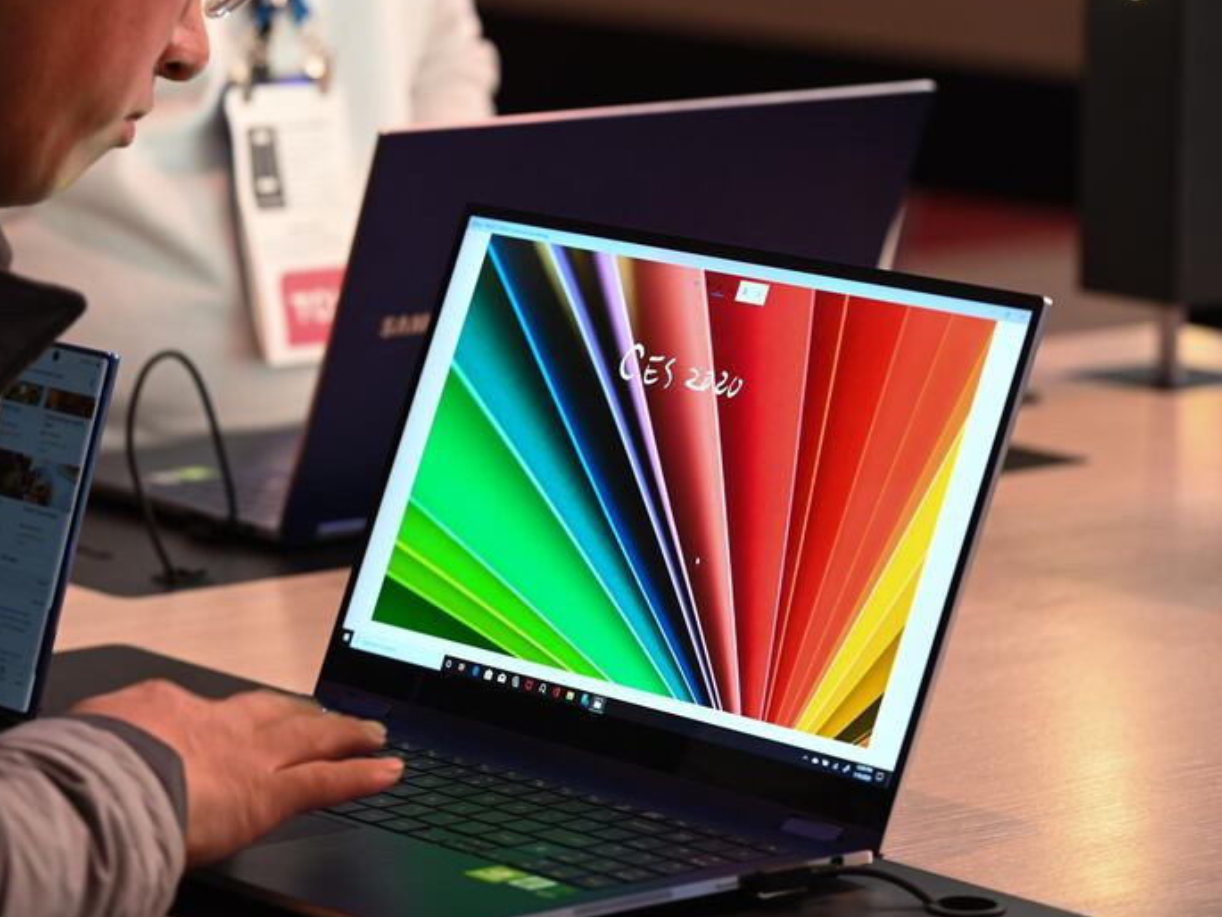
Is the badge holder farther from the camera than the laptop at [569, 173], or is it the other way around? The badge holder is the more distant one.
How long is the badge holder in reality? Somewhere around 0.7 ft.
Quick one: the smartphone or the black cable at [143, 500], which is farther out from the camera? The black cable is further.
